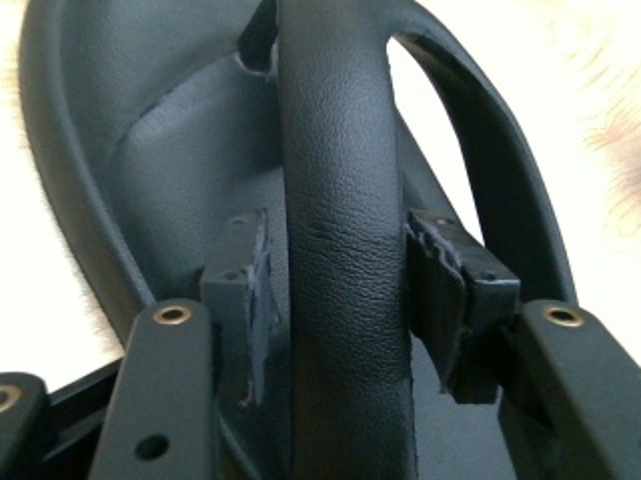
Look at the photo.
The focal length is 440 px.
**For this image, is the camera closer to the spot at (151, 263) or not, when compared with the spot at (543, 261)? Return a boolean.**
True

**Estimate the distance between the camera and the spot at (225, 391).**
About 78 millimeters

**Distance of the spot at (11, 55) from the lens?**
About 117 millimeters

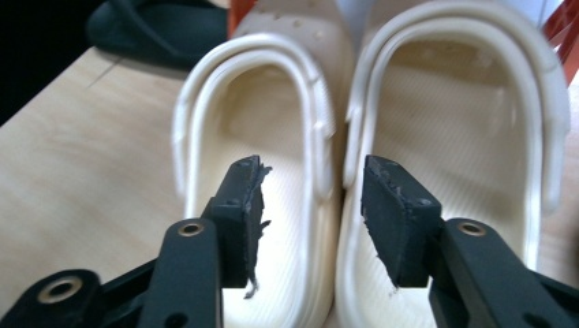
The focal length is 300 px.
**For this image, is the camera closer to the spot at (94, 90) or not, when compared with the spot at (89, 253)? Return a boolean.**
False

**Estimate the distance between the camera and the spot at (34, 212).**
About 279 millimeters

**Distance of the spot at (176, 284) from the lens?**
About 53 millimeters

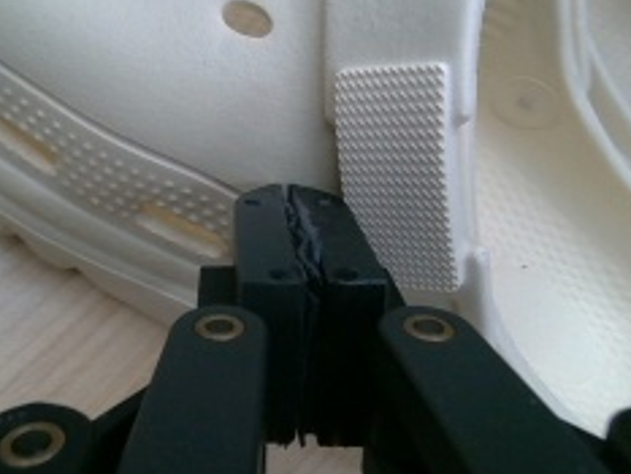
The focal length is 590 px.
**For this image, is the camera closer to the spot at (185, 182) or not, when compared with the spot at (25, 310)? Return a boolean.**
True

**Estimate the distance between the camera and the spot at (109, 150).**
About 106 millimeters

**Distance of the spot at (147, 188) from the lens?**
About 111 millimeters

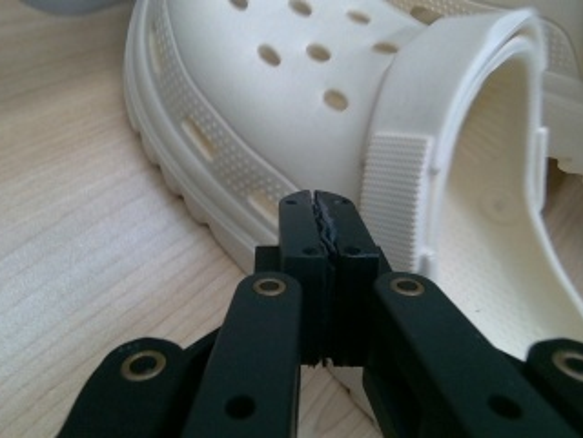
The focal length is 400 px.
**For this image, is the camera closer to the spot at (128, 172) or not, when compared with the spot at (449, 312)? Return a boolean.**
False

**Estimate the distance between the camera and the spot at (500, 263).**
About 176 millimeters

**Distance of the spot at (334, 130) from the lens?**
About 126 millimeters

